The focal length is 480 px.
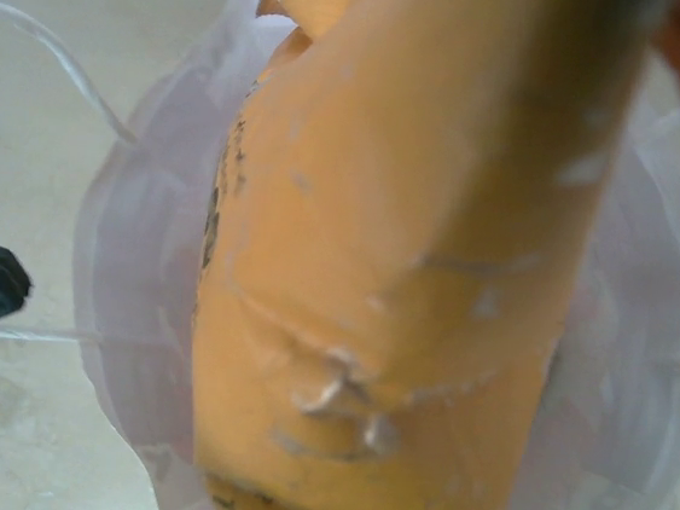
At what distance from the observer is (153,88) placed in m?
0.491

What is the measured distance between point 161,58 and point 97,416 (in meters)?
0.361

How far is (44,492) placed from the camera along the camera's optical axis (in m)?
0.399

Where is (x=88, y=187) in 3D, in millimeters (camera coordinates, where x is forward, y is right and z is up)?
(470, -251, 67)

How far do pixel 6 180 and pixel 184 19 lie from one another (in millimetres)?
251

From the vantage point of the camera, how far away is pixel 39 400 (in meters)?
0.420

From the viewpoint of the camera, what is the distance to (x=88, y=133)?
0.487 meters

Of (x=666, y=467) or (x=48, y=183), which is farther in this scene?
(x=48, y=183)

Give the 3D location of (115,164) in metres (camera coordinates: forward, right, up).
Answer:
(0.470, -0.224, 0.090)

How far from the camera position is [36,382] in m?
0.425

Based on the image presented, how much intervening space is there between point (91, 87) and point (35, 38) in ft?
0.345

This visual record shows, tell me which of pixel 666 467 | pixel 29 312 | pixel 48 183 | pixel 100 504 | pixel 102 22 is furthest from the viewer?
pixel 102 22

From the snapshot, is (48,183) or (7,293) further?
(48,183)

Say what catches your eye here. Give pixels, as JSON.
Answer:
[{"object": "bag", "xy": [133, 335]}, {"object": "pouch", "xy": [399, 274]}]

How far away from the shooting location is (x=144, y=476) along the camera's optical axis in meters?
0.393

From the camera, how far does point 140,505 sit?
38.7 centimetres

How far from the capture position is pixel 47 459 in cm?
40.6
